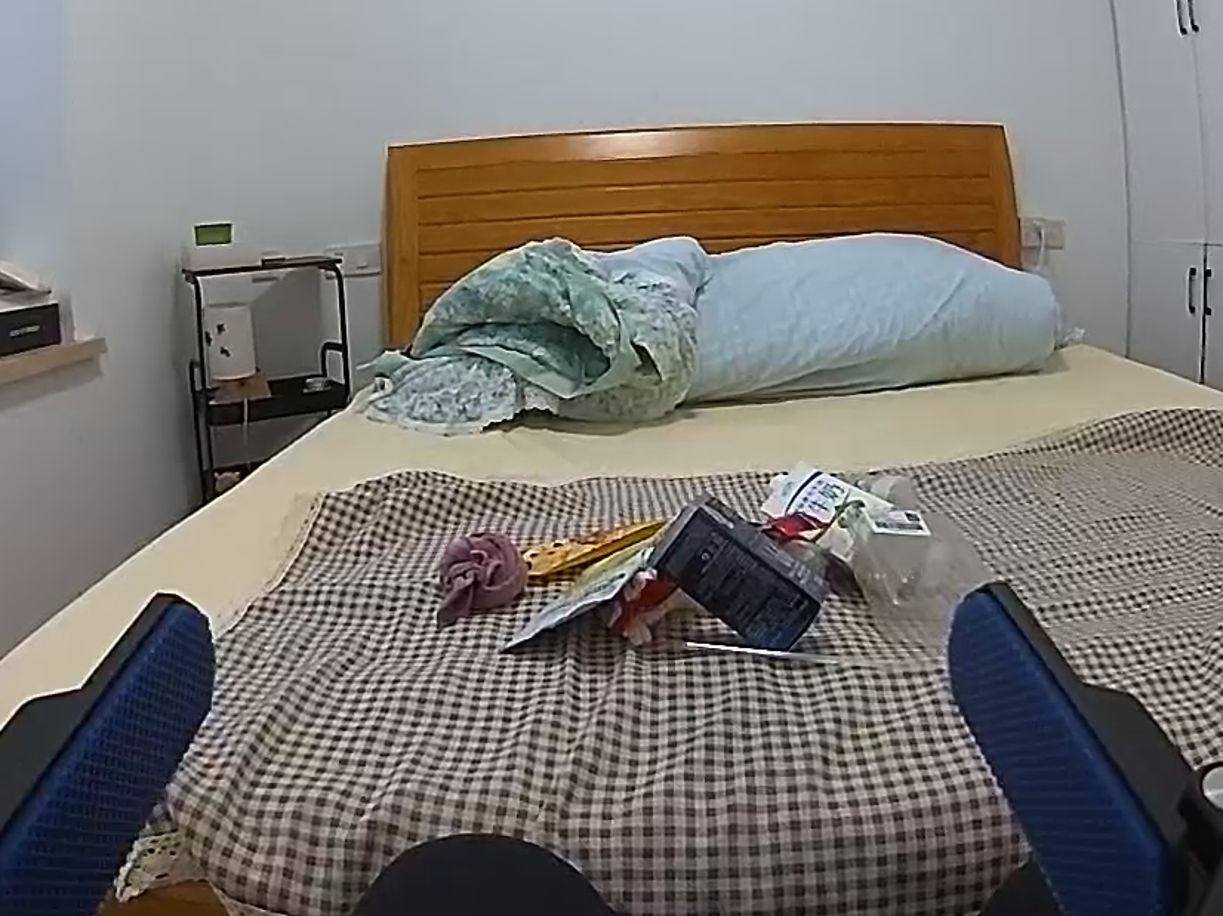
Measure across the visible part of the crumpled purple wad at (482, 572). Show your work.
True span ≈ 8.6 cm
Edge pixels: (436, 586), (525, 560)
Span in the image = √((525 − 436)² + (586 − 560)²) = 93 px
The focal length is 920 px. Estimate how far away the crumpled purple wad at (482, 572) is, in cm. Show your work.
Depth = focal length × true span / span in the image = 920 × 8.6 / 93 = 85.1 cm
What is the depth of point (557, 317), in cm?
158.1
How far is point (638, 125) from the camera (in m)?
2.44
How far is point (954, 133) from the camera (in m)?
2.37
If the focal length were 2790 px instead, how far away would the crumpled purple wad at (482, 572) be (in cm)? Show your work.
Depth = focal length × true span / span in the image = 2790 × 8.6 / 93 = 258.0 cm
